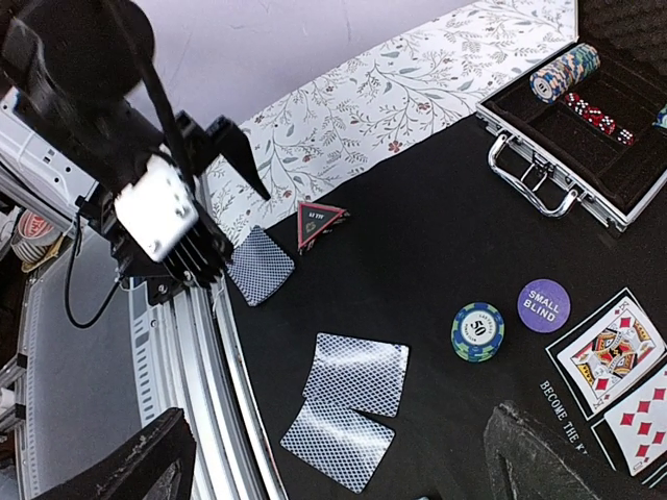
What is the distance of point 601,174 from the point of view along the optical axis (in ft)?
0.877

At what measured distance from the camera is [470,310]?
255 millimetres

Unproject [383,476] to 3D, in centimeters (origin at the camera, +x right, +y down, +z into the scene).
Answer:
(3.8, 18.4, 24.3)

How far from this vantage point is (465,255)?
308mm

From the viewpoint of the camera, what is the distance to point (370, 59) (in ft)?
1.686

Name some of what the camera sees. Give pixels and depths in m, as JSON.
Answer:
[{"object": "purple small-blind disc", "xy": [544, 305], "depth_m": 0.257}]

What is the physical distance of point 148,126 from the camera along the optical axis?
0.669 feet

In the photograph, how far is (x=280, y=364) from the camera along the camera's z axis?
1.064 ft

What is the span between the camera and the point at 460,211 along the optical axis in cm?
33.0

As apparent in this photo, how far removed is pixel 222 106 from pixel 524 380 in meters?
0.604

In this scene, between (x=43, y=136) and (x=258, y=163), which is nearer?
(x=43, y=136)

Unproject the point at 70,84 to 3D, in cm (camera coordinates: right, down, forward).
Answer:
(-10.9, -6.7, 10.7)

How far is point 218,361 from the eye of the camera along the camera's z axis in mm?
353

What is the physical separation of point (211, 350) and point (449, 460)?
0.875 feet

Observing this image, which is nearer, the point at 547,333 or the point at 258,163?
the point at 547,333

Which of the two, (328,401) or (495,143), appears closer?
(328,401)

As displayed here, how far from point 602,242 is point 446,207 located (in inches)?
6.23

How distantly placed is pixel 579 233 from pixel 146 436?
0.343m
